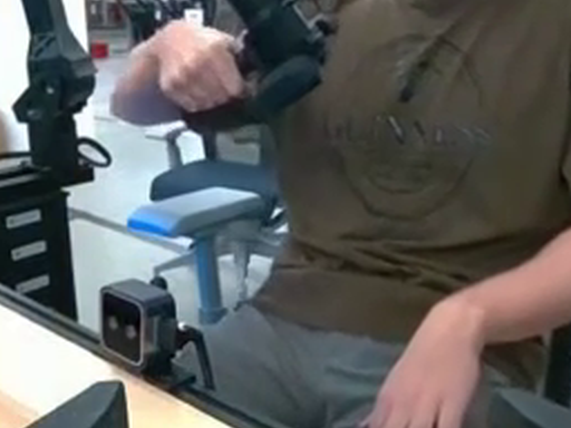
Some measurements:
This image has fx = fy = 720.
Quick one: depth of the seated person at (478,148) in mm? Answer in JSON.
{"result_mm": 674}

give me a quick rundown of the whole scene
Someone in a brown t-shirt and grey bottoms sits behind a light wooden table, with one hand raised on a black piece of equipment. A small square camera is mounted along the table's dark edge. Behind are a chair and a black drawer unit on a pale floor.

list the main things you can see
person, black robot arms, small camera, chair, drawer unit, tabletop

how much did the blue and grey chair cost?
can't tell the price from a photo

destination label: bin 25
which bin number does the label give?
bin 25

